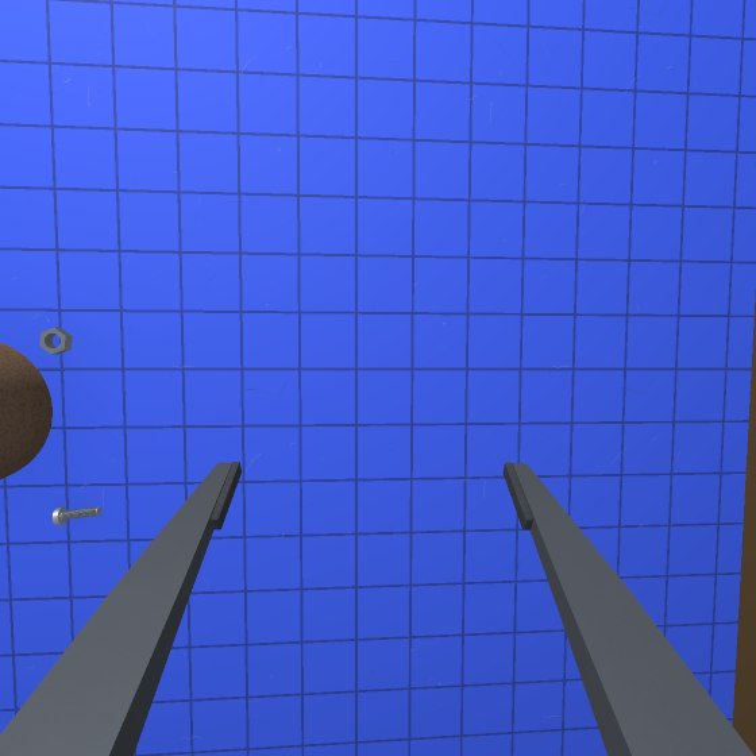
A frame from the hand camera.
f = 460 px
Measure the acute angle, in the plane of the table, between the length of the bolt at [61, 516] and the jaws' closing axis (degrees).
7°
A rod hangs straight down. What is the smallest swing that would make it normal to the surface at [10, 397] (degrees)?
86°
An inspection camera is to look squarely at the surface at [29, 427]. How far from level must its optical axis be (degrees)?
4°
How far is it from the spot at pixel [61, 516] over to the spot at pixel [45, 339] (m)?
0.098m
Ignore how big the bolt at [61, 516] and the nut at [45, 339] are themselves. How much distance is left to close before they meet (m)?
0.085m
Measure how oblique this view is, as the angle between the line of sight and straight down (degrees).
6°
